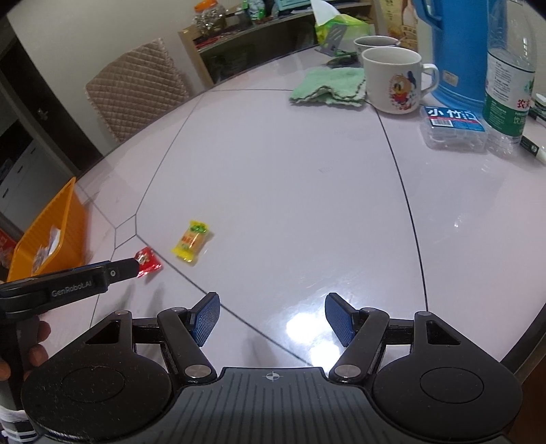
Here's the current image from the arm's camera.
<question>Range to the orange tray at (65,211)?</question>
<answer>0.326 m</answer>
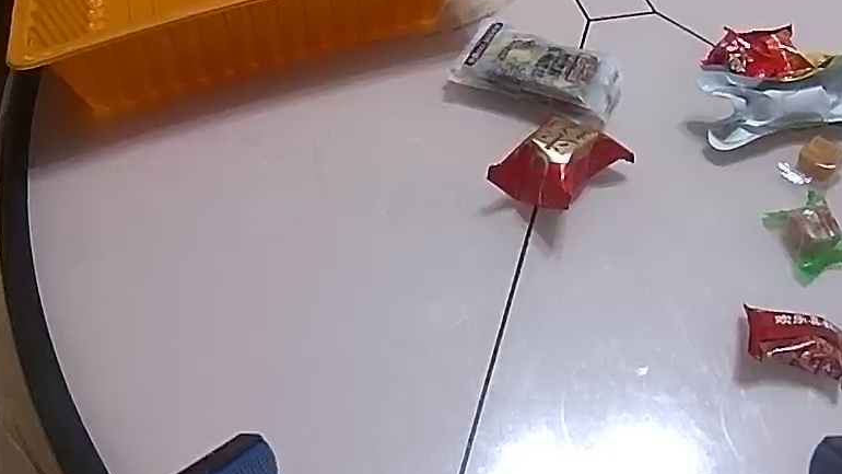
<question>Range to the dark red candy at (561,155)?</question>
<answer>0.372 m</answer>
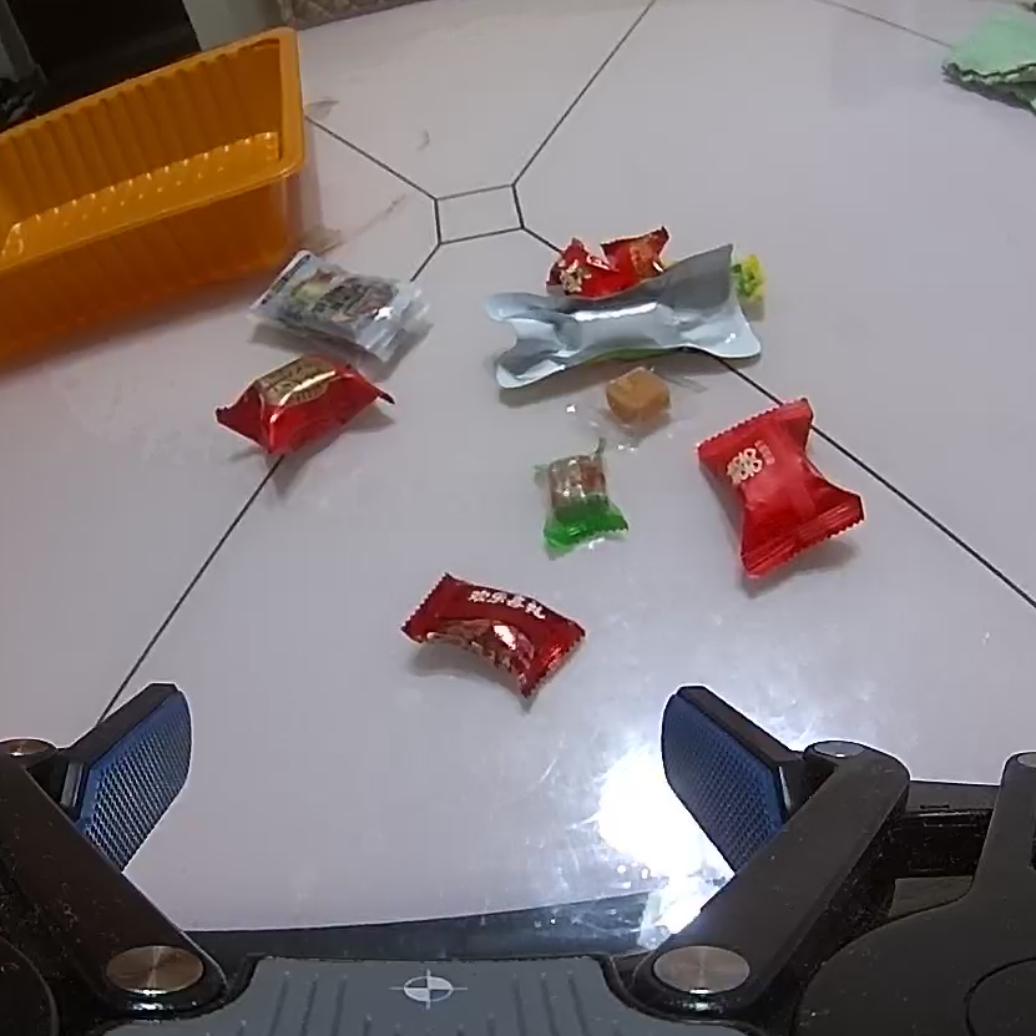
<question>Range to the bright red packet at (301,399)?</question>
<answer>0.391 m</answer>
